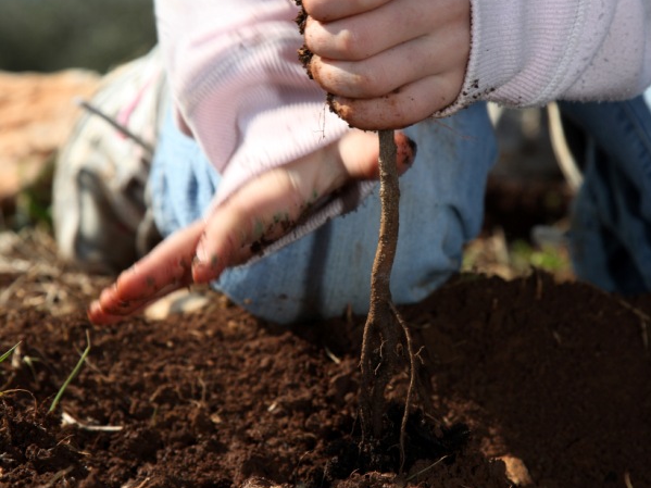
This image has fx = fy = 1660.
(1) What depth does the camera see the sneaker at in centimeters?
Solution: Somewhere near 67.0 cm.
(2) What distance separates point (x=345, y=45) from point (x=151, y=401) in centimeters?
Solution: I'd say 13.0 cm.
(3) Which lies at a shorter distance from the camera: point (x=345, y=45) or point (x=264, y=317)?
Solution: Point (x=345, y=45) is closer.
